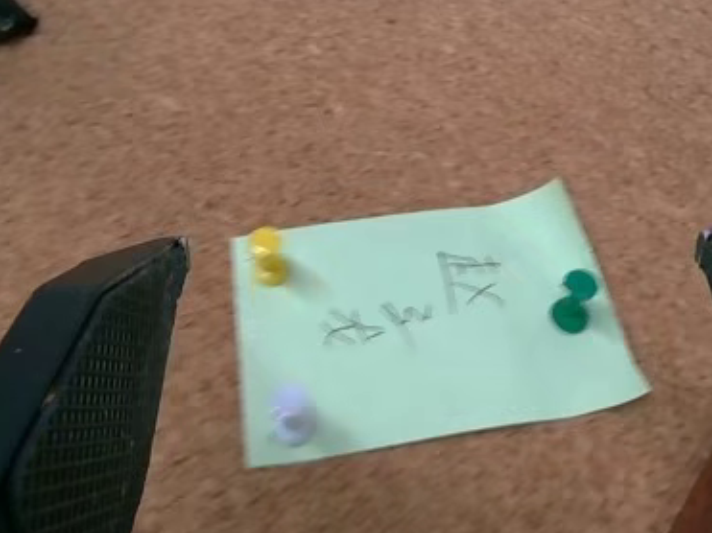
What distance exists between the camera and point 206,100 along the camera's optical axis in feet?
0.616

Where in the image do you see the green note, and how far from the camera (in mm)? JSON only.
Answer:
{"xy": [436, 319], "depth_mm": 154}

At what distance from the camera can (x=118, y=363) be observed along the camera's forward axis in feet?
0.267

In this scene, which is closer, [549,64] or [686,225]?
[686,225]

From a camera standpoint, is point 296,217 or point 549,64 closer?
point 296,217

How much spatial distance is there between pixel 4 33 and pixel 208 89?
5.9 cm

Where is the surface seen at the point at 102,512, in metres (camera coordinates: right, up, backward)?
(-0.025, -0.024, -0.077)

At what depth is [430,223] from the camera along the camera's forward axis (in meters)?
0.167

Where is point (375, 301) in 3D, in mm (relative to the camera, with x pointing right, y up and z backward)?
(4, -7, -156)

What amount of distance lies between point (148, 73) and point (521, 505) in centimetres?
13.7

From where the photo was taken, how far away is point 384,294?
0.516 ft

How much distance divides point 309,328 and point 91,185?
0.064 meters

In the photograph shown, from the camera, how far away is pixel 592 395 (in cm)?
14.5

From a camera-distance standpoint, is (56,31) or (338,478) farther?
(56,31)

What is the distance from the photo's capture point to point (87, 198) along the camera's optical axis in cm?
17.1

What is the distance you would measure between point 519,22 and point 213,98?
0.288 ft

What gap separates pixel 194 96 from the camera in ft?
0.618

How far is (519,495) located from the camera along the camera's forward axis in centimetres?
13.6
